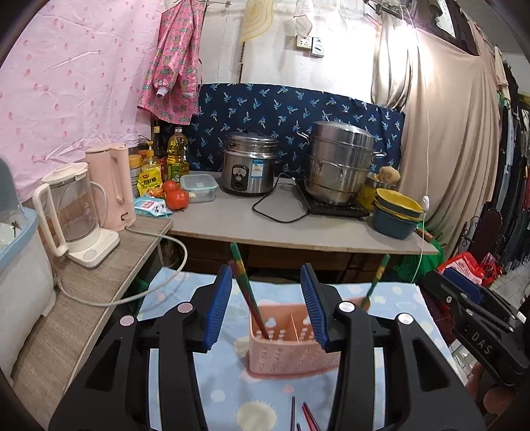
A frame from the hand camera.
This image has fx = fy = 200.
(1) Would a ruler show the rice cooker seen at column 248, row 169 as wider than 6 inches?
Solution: yes
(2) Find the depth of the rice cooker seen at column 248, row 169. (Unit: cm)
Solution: 81.4 centimeters
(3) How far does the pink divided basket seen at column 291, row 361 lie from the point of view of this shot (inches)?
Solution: 9.4 inches
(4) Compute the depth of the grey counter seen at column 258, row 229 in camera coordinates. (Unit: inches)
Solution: 26.0 inches
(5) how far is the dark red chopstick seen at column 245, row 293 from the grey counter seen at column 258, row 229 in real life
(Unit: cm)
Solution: 42.8 centimeters
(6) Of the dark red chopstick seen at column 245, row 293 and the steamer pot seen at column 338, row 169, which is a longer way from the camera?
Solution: the steamer pot
